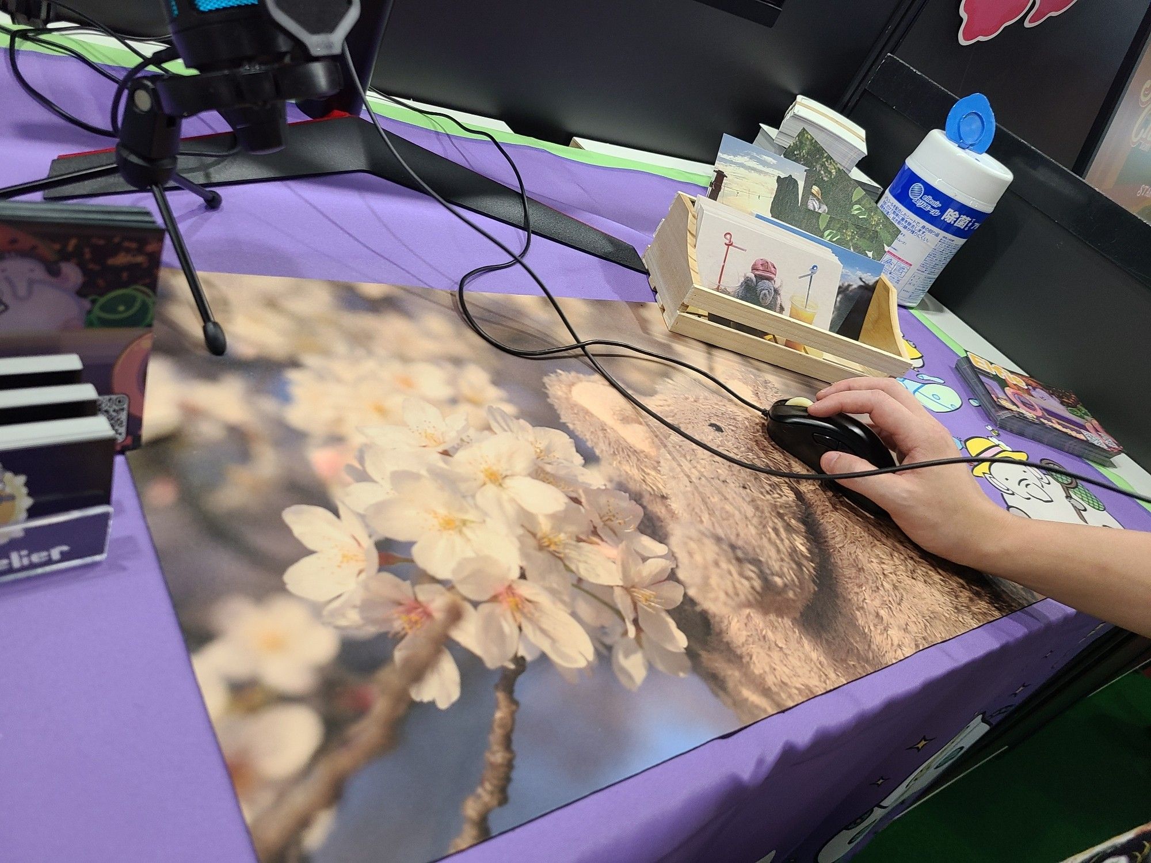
How far should the jaws open to grab the white plastic bottle? Answer: roughly 10.0 cm
What's the span of the postcard at (765, 265) along its longest direction? Answer: roughly 13.3 cm
Which is closer to the camera if you compare the white plastic bottle and the wooden crate? Answer: the wooden crate
Between the two, the black computer mouse and the white plastic bottle, which is the larger? Answer: the white plastic bottle
Guess how far the black computer mouse is from the lens. Answer: roughly 69.9 cm
How long is the wooden crate from one end to the other? Answer: roughly 24.4 cm
